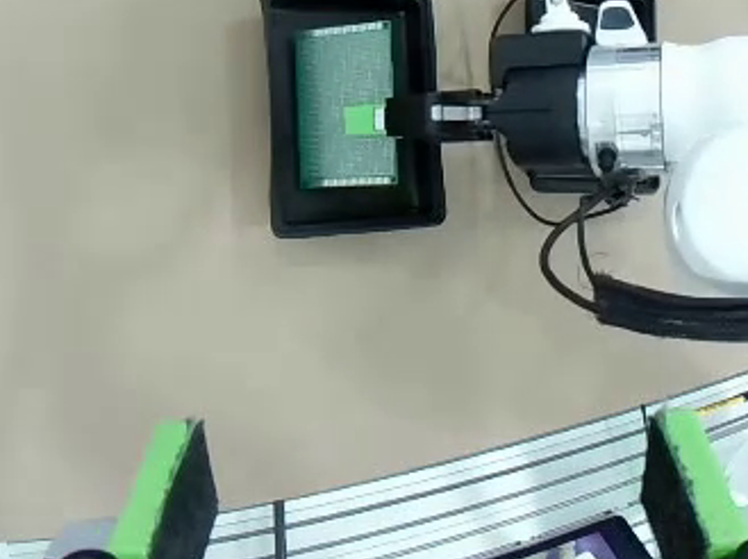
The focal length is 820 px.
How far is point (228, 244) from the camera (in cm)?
60.1
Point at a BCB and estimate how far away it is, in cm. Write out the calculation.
Pixel: (333, 101)
Endpoints: (343, 26), (347, 185)
Size in pixels = sqrt((347 - 343)^2 + (185 - 26)^2) = 159 px
True size ≈ 12.4 cm
Distance from the camera = focal length * true size / size in pixels = 820 * 12.4 / 159 = 63.9 cm
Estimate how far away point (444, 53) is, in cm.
67.7
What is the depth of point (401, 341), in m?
0.656
